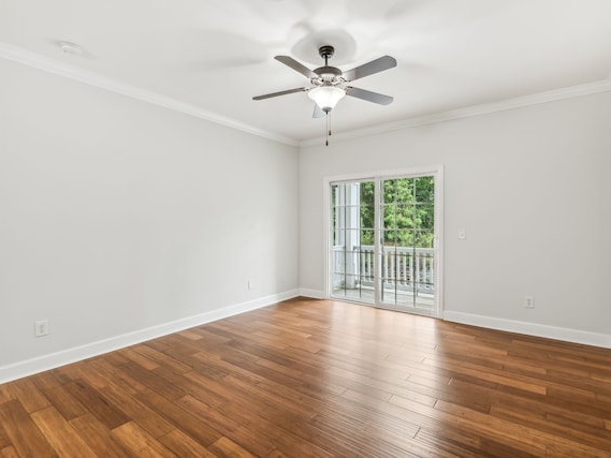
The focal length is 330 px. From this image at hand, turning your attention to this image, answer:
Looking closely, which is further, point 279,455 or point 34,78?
point 34,78

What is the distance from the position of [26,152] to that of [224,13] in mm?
2052

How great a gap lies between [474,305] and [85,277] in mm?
4252

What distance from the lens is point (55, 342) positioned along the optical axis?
9.72 feet

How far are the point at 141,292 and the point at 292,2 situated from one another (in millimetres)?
3075

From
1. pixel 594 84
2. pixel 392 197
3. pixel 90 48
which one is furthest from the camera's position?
pixel 392 197

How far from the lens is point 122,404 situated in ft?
7.65

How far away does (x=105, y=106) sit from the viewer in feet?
10.8

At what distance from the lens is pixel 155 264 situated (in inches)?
145

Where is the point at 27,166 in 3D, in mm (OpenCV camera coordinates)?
(-2326, -521, 2813)

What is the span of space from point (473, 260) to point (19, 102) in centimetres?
481

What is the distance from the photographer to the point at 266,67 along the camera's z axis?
9.71 feet

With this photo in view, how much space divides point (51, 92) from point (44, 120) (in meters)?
0.26

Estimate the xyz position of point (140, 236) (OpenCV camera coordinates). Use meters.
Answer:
(-1.76, 0.08, 3.56)

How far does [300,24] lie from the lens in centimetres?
232

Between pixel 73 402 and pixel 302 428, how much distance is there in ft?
5.46

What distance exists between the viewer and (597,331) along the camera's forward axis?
3.30m

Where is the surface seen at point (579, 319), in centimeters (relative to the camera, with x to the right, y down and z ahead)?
(285, 94, 339)

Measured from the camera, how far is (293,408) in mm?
2250

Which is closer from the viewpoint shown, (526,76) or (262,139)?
(526,76)

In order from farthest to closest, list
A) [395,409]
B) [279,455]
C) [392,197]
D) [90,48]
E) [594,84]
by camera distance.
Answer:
[392,197] → [594,84] → [90,48] → [395,409] → [279,455]

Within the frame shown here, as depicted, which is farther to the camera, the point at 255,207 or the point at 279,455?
the point at 255,207

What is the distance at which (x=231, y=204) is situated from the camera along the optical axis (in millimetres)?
4539
